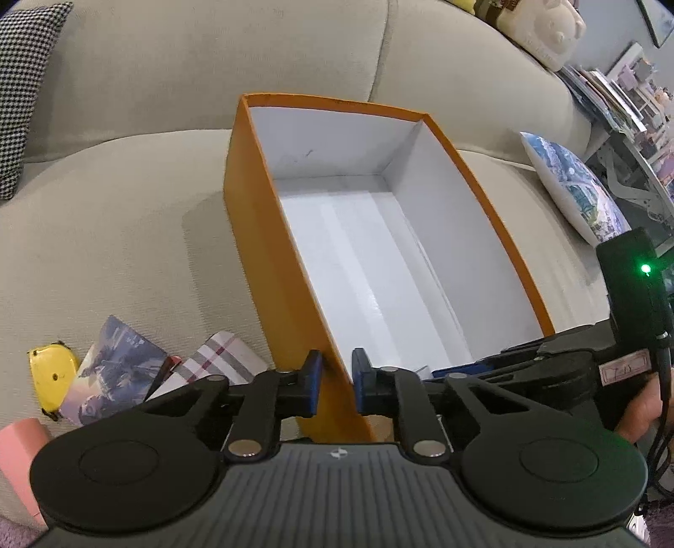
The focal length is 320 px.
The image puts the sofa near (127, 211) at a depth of 25 centimeters.
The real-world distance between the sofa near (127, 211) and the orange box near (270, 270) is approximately 18 centimeters.
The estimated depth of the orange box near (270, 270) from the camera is 20 centimeters.
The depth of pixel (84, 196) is 24 centimeters.
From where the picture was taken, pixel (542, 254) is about 46 centimeters away.
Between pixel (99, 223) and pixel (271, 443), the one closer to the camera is pixel (271, 443).
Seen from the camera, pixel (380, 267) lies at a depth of 32 centimeters.
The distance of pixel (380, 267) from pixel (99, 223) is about 29 centimeters.
